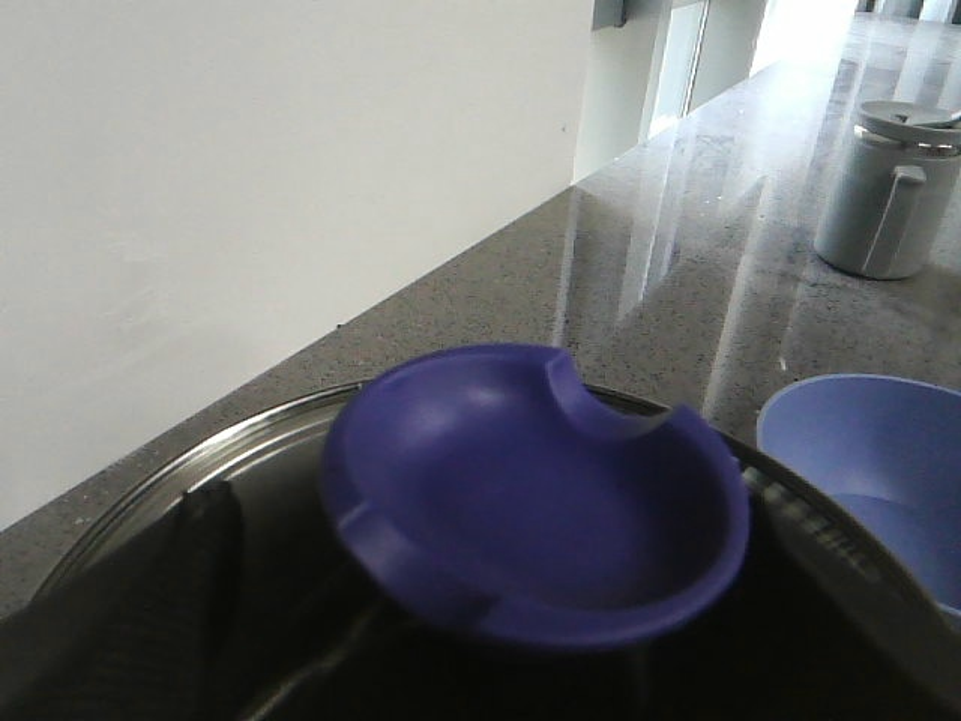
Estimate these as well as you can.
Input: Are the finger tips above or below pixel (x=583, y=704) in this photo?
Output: The finger tips appear above pixel (x=583, y=704) in the photo.
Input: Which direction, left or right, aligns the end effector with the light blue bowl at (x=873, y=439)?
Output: The answer is right.
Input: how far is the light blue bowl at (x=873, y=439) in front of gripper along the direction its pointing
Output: Something like 8.8 inches.
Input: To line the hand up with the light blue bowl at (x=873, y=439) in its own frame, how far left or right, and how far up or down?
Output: The gripper should go 7.7 inches to the right and 4.2 inches down.
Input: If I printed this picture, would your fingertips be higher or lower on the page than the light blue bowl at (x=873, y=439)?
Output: The fingertips are lower in the picture.
